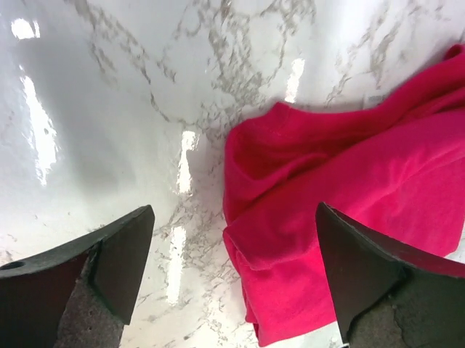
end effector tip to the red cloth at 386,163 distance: 9.8 cm
